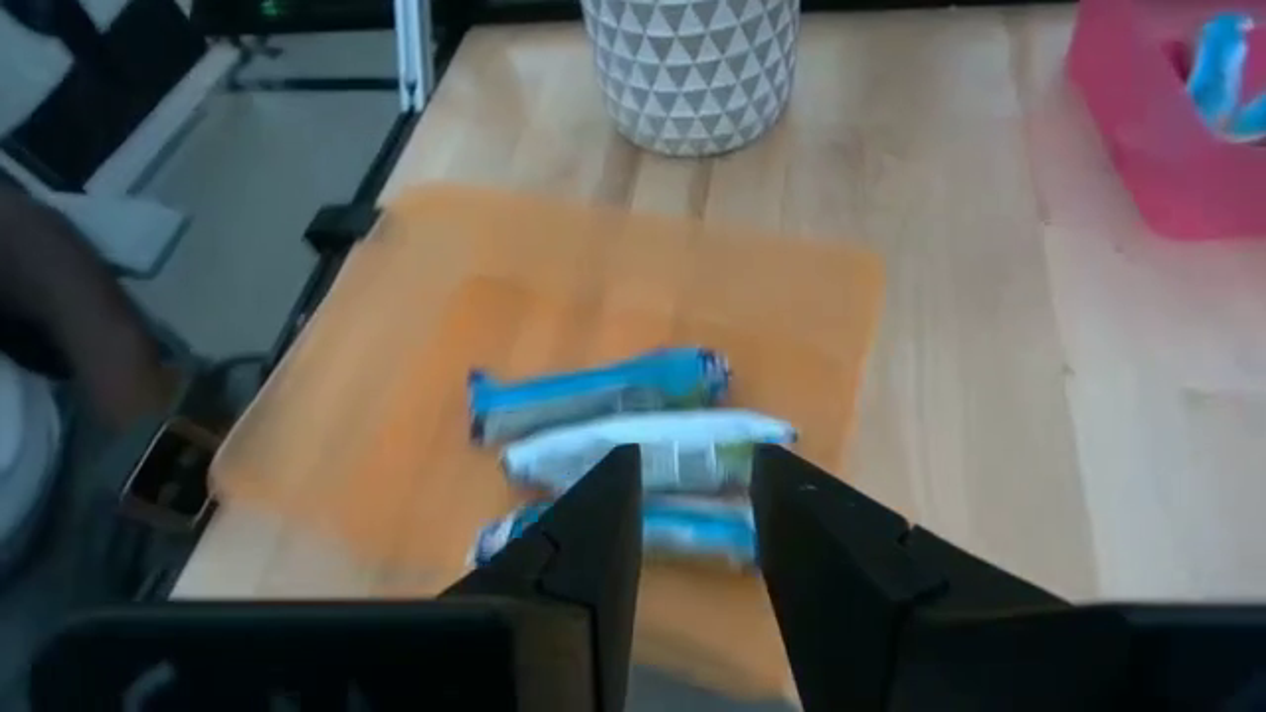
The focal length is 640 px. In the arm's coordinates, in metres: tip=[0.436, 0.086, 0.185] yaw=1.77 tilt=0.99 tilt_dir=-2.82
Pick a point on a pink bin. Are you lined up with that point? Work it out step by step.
Pink bin: pixel (1193, 177)
Where the gripper would land, going straight down: (741, 670)
Error right in the image ≈ 0.238 m
Error up in the image ≈ 0.205 m
Image right, in the arm's axes = (cos(yaw), sin(yaw)) = (cos(1.77), sin(1.77)) = (-0.198, 0.980)
Image up, in the arm's axes = (-sin(yaw), cos(yaw)) = (-0.980, -0.198)
Move = error right × image right + error up × image up = 0.238 × (-0.198, 0.980) + 0.205 × (-0.980, -0.198) = (-0.248, 0.193) m
Goal = tip + move = (0.436, 0.086) + (-0.248, 0.193) = (0.188, 0.279) m
Length of the move = √((-0.248)² + 0.193²) = 0.314 m
Lined up (within 0.02 m)? 0.314 ≥ 0.02, so no
